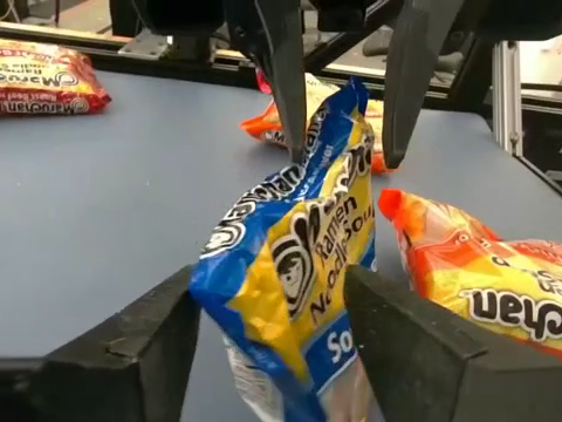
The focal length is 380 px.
Distance and direction, both horizontal and vertical, from the gripper's aim to the crinkly bag located at (4, 76)? -> Left: 215 millimetres; up: 57 millimetres
need to line up on the yellow-blue noodle packet located at (292, 235), how much each way -> Right: 3 millimetres; up: 17 millimetres
The orange noodle packet located at (526, 287): does the gripper go up or down in its camera picture to point straight at it? -> Down
does the gripper need to shift left to line up with the orange noodle packet located at (526, 287)
Answer yes or no. -> No
Is the crinkly bag located at (4, 76) still farther away than 340 millimetres along the line the tool tip is pointing? Answer yes or no. -> No
Along the gripper's axis, how far is the orange noodle packet located at (526, 287) ahead of the jaws? -> Approximately 39 millimetres
